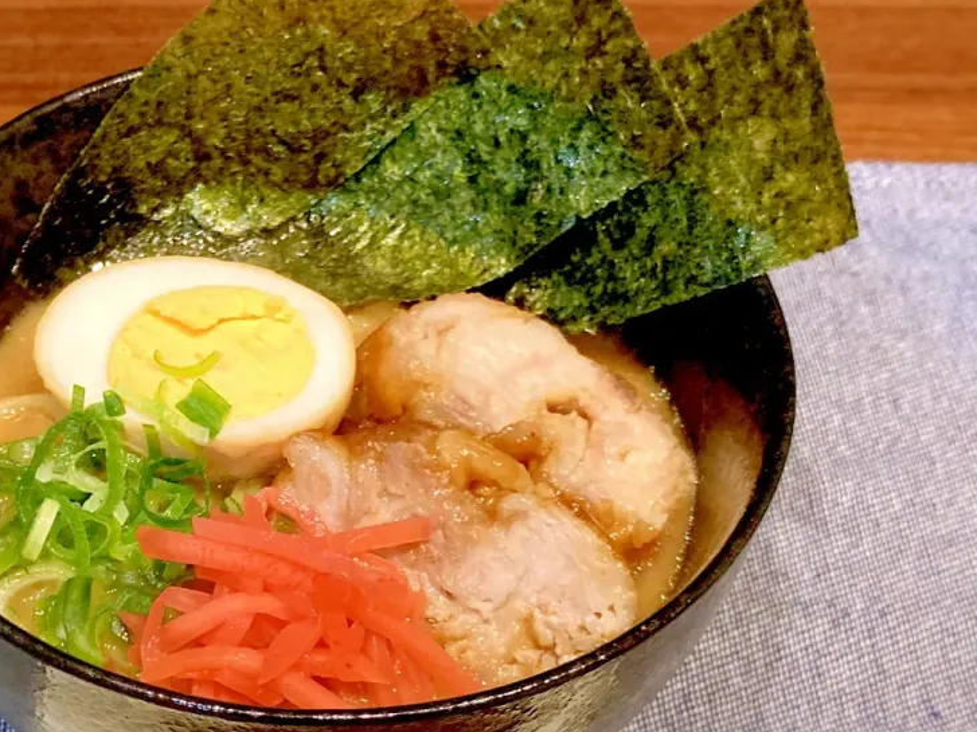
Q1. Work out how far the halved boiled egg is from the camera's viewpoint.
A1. 32.5 centimetres

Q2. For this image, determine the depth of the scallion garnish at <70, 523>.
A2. 29.1 centimetres

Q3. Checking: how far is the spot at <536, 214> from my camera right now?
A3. 32.9 centimetres

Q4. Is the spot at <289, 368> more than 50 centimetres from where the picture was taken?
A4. no

